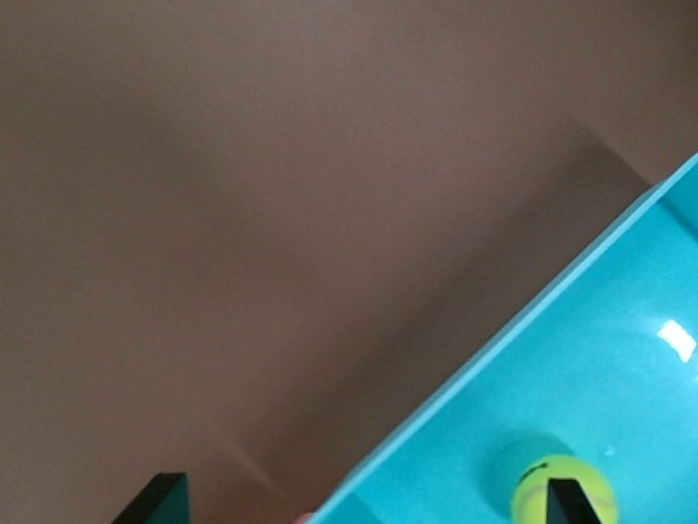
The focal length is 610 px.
distance camera the blue bin at pixel <424, 471>
Report lengths in millimetres.
424 millimetres
how far between the point at <60, 104> and the point at <135, 207>
Report lengths in millimetres.
92 millimetres
Compute the depth of the point at <135, 207> in camera coordinates. Report lengths in millimetres.
453 millimetres
